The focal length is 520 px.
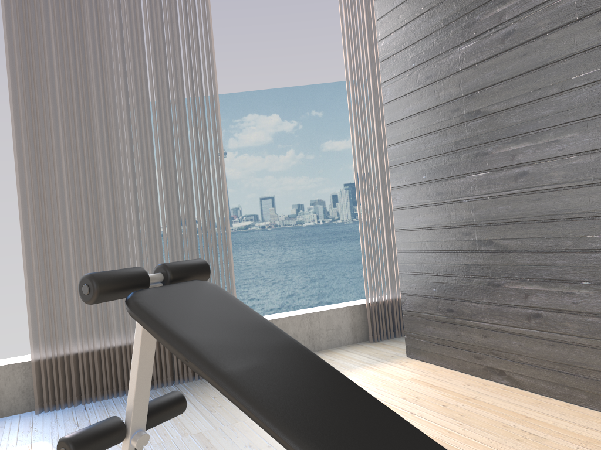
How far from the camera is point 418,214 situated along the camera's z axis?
2.91 meters

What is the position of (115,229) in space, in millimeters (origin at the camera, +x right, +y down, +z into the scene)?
(-1017, 24, 2859)

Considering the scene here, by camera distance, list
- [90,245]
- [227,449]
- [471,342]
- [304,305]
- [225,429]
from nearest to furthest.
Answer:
1. [227,449]
2. [225,429]
3. [471,342]
4. [90,245]
5. [304,305]

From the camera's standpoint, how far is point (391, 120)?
306 cm

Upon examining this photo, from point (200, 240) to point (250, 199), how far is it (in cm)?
2970

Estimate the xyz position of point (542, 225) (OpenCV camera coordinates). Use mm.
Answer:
(1019, 1, 2197)

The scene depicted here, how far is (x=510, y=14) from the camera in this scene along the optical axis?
7.41 feet

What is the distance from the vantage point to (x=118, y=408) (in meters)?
2.62

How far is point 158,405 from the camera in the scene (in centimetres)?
168

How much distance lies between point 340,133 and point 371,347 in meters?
29.6

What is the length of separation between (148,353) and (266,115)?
105 feet

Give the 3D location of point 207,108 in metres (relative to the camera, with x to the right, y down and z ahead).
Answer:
(-0.55, -0.70, 3.11)

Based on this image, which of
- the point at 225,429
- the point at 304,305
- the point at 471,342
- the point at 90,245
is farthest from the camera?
the point at 304,305

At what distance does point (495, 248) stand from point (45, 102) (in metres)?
2.39

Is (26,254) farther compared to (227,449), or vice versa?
(26,254)

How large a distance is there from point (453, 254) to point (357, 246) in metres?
29.7

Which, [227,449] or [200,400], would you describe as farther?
[200,400]

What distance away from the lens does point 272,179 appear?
32.5 metres

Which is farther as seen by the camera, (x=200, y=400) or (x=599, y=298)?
(x=200, y=400)

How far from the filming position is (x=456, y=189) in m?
2.63

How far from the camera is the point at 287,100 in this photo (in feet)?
107

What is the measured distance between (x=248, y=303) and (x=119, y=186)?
30262 mm

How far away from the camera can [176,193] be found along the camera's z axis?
3020mm
